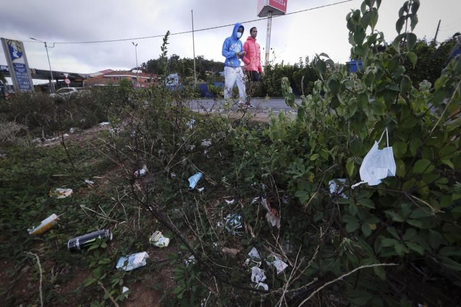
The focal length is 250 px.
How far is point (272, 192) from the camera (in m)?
1.010
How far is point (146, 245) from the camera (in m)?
1.066
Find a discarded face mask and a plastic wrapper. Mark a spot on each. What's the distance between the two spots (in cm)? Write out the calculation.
Discarded face mask: at (377, 164), depth ≈ 60.9 cm
Plastic wrapper: at (132, 261), depth ≈ 97.8 cm
Gap in the image plane ≈ 83.0 cm
Depth gap = 97.8 - 60.9 = 36.9 cm
Straight-line distance = sqrt(gap in the image plane^2 + depth gap^2) = sqrt(83.0^2 + 36.9^2) = 90.8 cm
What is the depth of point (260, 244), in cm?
96.9
